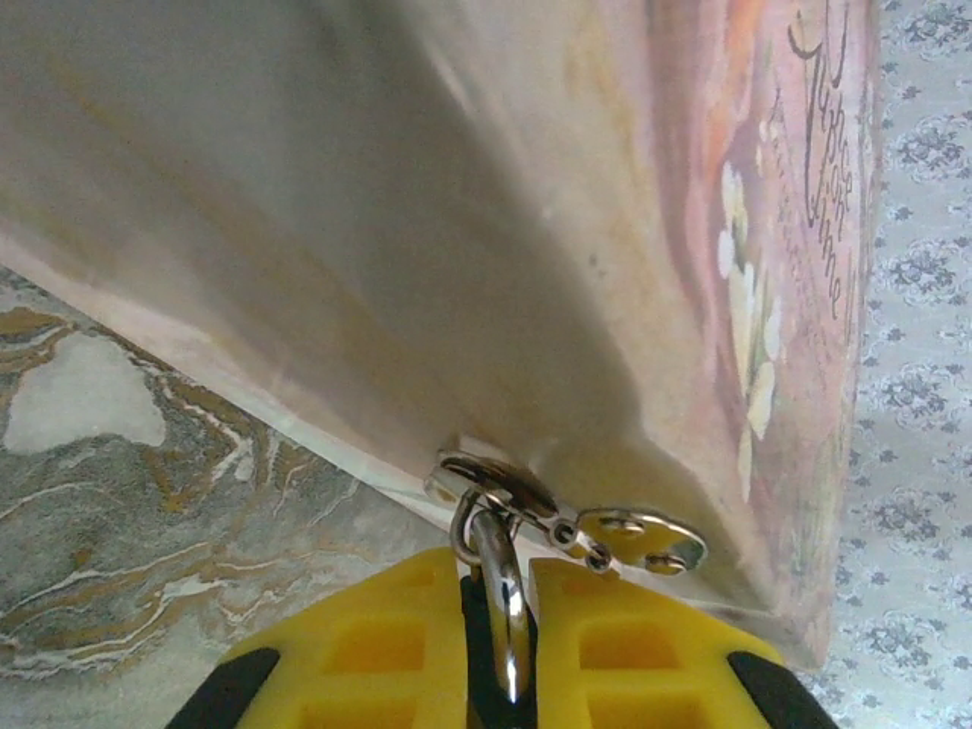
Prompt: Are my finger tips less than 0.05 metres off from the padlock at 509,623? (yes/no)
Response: Yes

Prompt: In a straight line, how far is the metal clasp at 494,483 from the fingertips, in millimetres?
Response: 20

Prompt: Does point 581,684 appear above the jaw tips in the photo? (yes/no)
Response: No

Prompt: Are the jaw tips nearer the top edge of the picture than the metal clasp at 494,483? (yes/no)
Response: No

